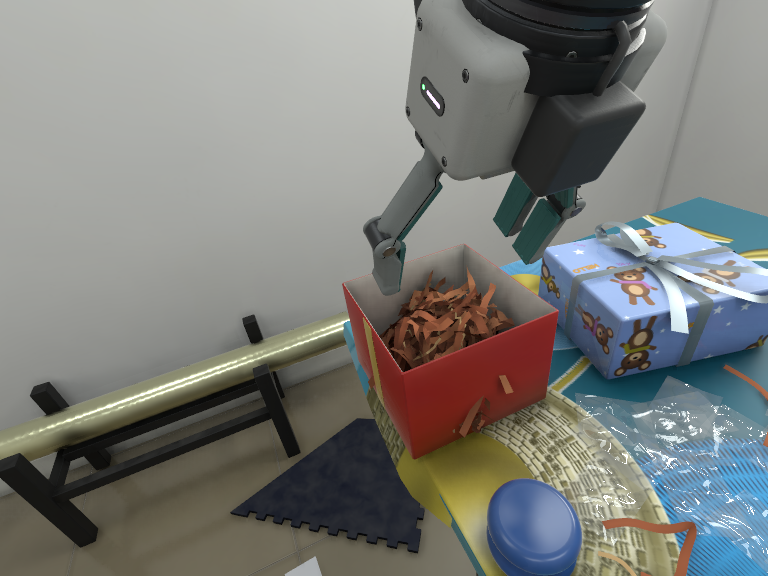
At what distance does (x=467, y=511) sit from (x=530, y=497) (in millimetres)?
53

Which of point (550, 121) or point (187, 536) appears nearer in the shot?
point (550, 121)

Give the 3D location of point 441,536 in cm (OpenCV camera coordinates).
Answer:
(13.7, 59.0, 95.9)

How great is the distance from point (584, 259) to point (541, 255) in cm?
15.8

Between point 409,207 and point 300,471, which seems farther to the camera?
point 300,471

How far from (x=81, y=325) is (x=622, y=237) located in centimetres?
123.9

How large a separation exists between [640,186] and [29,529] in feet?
7.744

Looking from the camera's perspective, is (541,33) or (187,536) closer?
(541,33)

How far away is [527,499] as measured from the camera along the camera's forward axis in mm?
250

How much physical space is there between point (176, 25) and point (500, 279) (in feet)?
2.993

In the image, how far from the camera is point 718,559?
243 mm

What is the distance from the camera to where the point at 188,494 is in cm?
112.8

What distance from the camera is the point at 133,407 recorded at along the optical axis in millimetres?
1056

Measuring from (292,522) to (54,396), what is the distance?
720 millimetres

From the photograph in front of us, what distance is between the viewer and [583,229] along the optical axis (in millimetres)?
1653

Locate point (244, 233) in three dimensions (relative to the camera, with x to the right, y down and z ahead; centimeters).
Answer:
(-38.6, -15.1, 111.7)

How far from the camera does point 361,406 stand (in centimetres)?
131.1

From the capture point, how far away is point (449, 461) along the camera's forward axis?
0.316m

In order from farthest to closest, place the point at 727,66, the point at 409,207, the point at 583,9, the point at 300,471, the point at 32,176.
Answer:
the point at 727,66
the point at 300,471
the point at 32,176
the point at 409,207
the point at 583,9

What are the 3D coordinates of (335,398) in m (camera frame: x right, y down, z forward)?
(-0.162, 0.370, 1.352)

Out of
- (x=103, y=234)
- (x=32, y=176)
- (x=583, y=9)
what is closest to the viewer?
(x=583, y=9)

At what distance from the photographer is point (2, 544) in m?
1.074

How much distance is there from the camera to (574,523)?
23.6 cm
